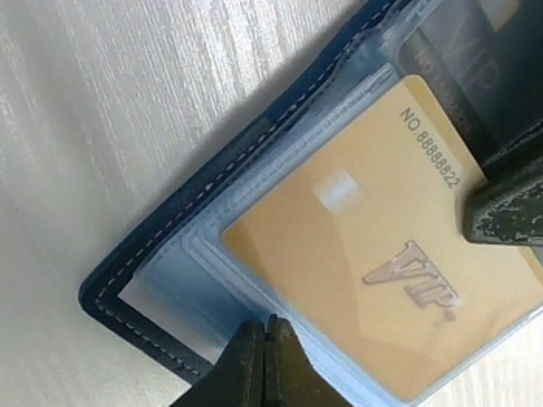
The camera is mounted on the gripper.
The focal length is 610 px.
end effector tip to the gold card @ <355, 239> distance (mm) = 32
